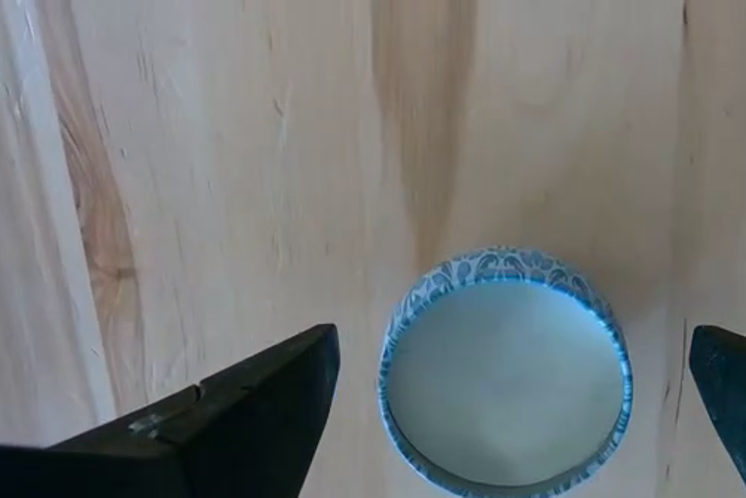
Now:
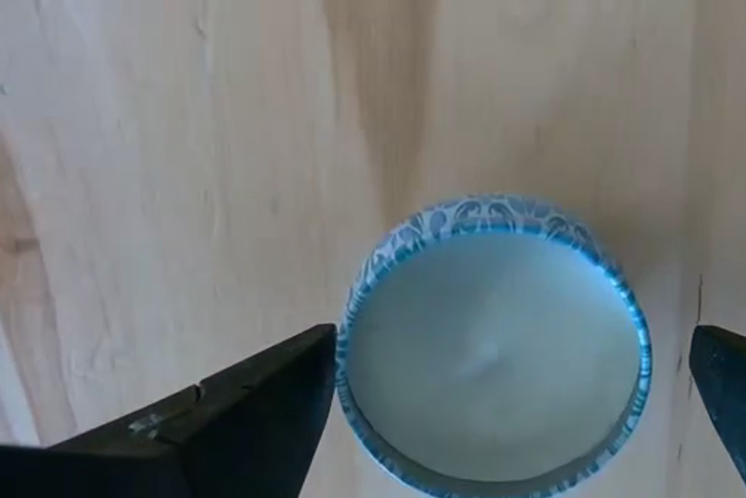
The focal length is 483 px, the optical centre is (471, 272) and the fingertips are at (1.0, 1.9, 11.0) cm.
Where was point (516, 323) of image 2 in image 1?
[523, 353]
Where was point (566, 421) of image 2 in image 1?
[562, 433]
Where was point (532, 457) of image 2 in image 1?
[535, 465]
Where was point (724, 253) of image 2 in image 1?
[705, 297]
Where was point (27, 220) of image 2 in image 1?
[129, 253]
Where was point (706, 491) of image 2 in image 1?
out of view
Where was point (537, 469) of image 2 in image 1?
[539, 475]
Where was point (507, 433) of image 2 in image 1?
[514, 439]
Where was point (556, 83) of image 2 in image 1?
[561, 156]
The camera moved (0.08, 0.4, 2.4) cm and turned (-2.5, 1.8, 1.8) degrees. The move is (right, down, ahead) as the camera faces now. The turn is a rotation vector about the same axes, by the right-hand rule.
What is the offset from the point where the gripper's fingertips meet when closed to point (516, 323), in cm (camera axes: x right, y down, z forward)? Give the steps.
Match in image 1: (523, 353)
Lens distortion: small
Without the rotation = (523, 353) rotated by (2.5, -1.8, -1.8) degrees = (510, 330)
Parallax in y = 330 - 323 = 7 px, too small to triangulate
Depth ≈ 9.5 cm
Right of the camera = (x - centre x) · depth / focal length = (516 - 471) · 9.5 / 483 = 0.9 cm
Down from the camera = (y - centre y) · depth / focal length = (323 - 272) · 9.5 / 483 = 1.0 cm
From the fingertips = (right, down, depth) - fingertips = (0.9, 1.0, 9.5) - (1.0, 1.9, 11.0) = (-0.1, -0.9, -1.5) cm
Between the fingers? maybe
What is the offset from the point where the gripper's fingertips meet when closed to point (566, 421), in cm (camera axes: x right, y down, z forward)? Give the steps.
Match in image 1: (562, 433)
Lens distortion: small
Without the rotation = (562, 433) rotated by (2.5, -1.8, -1.8) degrees = (550, 406)
Parallax in x = 550 - 566 = -16 px
Pixels from centre = 550 - 471 = 79 px
Depth = (focal length · move right - pixels from centre · move ahead) / parallax = (483 · 0.08 - 79 · 2.4) / (-16) = (38.64 - 189.6) / (-16) = -150.96 / (-16) = 9.4 cm
Right of the camera = (x - centre x) · depth / focal length = (566 - 471) · 9.4 / 483 = 1.8 cm
Down from the camera = (y - centre y) · depth / focal length = (421 - 272) · 9.4 / 483 = 2.9 cm
From the fingertips = (right, down, depth) - fingertips = (1.8, 2.9, 9.4) - (1.0, 1.9, 11.0) = (0.8, 1.0, -1.6) cm
Between the fingers? yes
